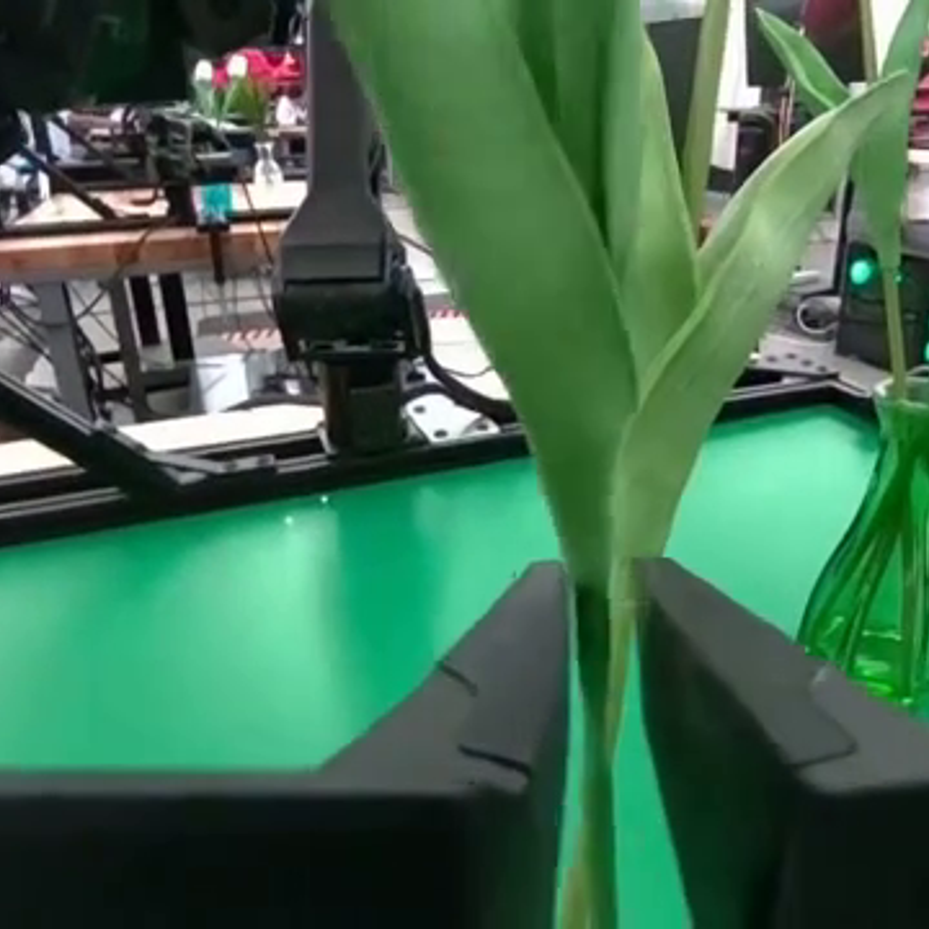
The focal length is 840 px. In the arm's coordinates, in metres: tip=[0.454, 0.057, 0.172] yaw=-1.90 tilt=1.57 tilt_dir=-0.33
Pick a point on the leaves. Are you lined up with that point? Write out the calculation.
Leaves: at (569, 285)
Where the gripper would land if lowered straight down: below the picture
Gap right in the picture ~ -0.001 m
Gap up in the picture ~ 0.016 m
Picture right, in the arm's axes = (cos(yaw), sin(yaw)) = (cos(-1.90), sin(-1.90)) = (-0.323, -0.946)
Picture up, in the arm's axes = (-sin(yaw), cos(yaw)) = (0.946, -0.323)
Move = gap right * picture right + gap up * picture up = -0.001 * (-0.323, -0.946) + 0.016 * (0.946, -0.323) = (0.015, -0.004) m
Target = tip + move = (0.454, 0.057) + (0.015, -0.004) = (0.469, 0.053) m
Length of the move = sqrt(0.015**2 + (-0.004)**2) = 0.016 m
Lined up (within 0.02 m)? 0.016 < 0.02, so yes
